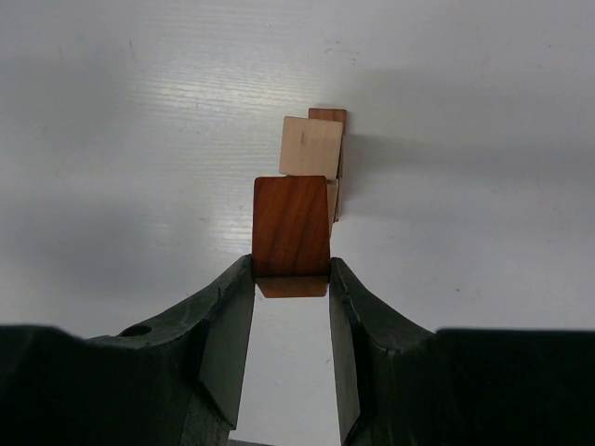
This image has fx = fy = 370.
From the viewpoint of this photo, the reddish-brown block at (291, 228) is 14 cm away.
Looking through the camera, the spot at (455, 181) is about 30 cm away.
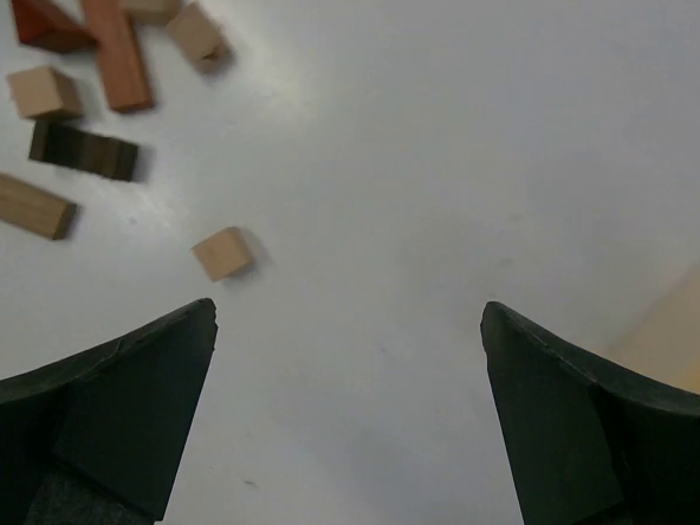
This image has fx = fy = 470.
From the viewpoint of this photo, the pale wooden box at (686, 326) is 39 cm away.
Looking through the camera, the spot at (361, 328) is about 38 cm away.
